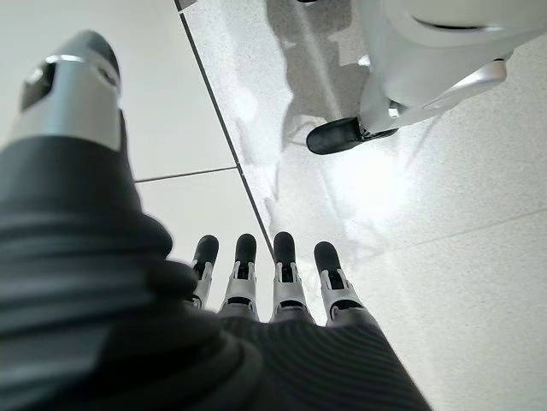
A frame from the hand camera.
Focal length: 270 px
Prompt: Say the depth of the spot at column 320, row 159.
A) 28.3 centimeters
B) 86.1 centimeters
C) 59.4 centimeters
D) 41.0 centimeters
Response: C

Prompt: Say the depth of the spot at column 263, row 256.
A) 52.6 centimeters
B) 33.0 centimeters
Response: A

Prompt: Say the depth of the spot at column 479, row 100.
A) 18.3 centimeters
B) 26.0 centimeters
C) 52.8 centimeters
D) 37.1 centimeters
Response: C

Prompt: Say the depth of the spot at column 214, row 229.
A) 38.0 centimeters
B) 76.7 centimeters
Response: A

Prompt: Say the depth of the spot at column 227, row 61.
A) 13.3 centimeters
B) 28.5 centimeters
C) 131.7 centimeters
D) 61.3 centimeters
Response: D

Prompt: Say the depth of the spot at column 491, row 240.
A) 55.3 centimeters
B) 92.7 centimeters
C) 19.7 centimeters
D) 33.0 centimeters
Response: A

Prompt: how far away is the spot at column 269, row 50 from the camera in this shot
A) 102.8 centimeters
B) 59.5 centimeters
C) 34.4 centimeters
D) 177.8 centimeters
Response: B

